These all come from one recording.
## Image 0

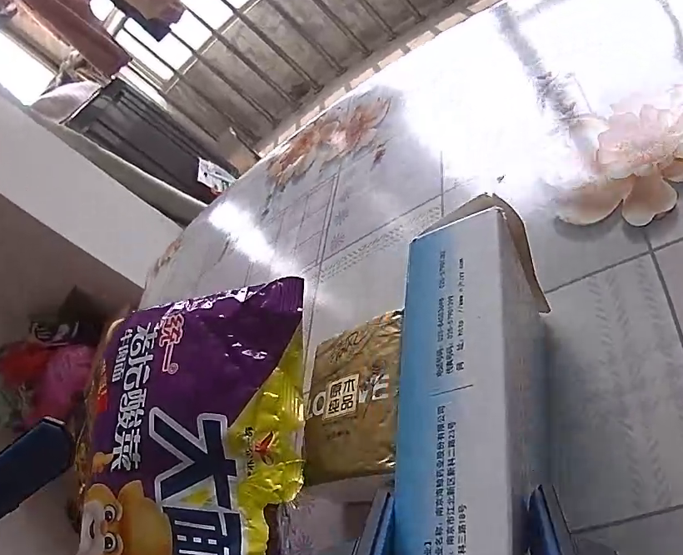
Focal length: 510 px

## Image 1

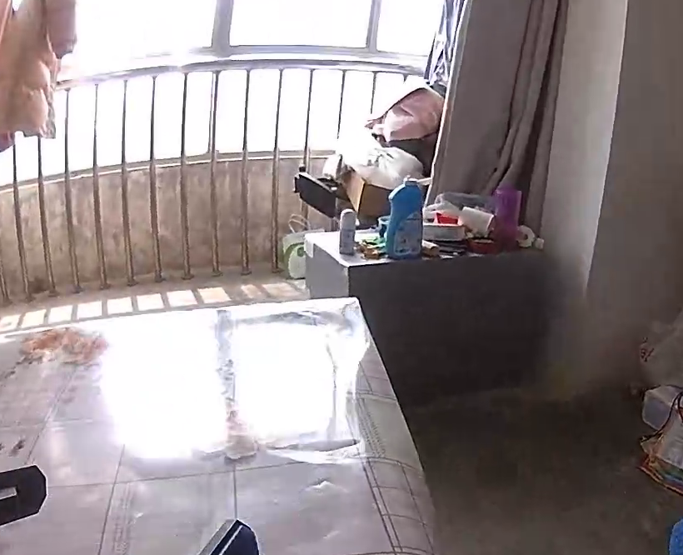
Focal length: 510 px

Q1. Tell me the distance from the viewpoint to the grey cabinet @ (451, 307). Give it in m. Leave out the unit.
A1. 1.292

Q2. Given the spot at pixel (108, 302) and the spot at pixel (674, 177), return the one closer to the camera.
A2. spot at pixel (674, 177)

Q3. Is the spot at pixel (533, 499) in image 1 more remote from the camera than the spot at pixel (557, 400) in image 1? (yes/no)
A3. No

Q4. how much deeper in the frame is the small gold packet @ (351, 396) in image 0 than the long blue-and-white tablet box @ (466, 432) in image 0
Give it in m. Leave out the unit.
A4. 0.099

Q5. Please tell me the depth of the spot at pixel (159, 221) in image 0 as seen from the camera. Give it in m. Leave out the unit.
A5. 1.584

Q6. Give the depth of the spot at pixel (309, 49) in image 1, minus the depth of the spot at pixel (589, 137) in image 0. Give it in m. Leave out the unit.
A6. 2.209

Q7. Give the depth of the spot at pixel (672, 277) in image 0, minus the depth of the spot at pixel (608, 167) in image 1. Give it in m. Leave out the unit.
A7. -1.021

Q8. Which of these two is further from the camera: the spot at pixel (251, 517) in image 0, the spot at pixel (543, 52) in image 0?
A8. spot at pixel (543, 52) in image 0

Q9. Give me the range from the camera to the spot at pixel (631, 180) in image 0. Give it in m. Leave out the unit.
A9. 0.205

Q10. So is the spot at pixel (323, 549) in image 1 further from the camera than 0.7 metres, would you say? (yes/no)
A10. No

